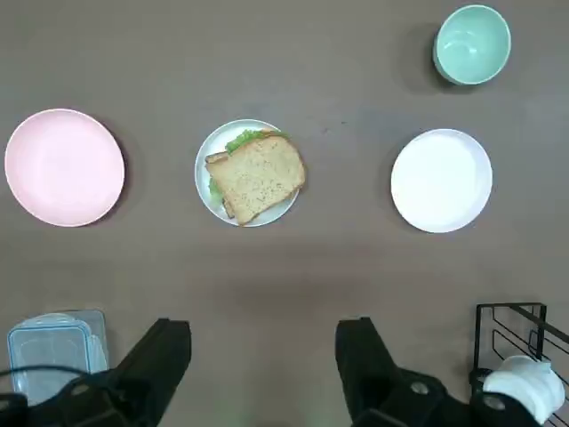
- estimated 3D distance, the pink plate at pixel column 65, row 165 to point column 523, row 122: 820 mm.
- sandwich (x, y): column 255, row 176
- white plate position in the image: column 442, row 181
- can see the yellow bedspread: No.
